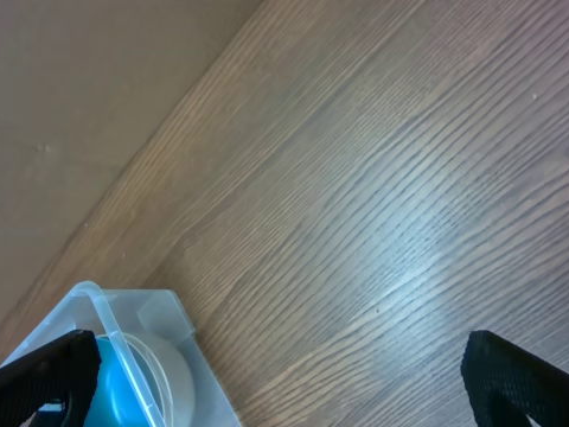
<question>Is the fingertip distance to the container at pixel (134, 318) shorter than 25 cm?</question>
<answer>no</answer>
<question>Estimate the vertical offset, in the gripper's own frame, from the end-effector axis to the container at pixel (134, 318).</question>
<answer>down: 24.8 cm</answer>
